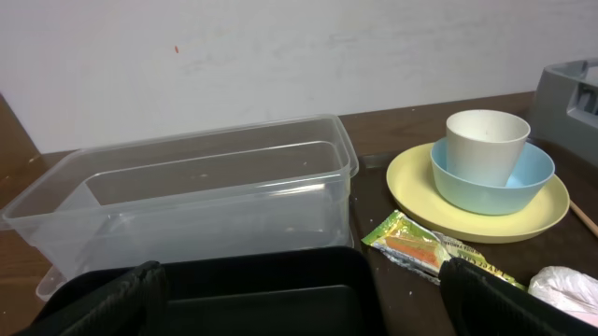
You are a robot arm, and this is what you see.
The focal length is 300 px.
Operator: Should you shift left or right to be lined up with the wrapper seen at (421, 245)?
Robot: right
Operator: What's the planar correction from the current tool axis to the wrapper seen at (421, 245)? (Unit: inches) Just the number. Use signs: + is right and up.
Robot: 4.6, -4.9
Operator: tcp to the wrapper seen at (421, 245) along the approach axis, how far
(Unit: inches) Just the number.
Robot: 6.3
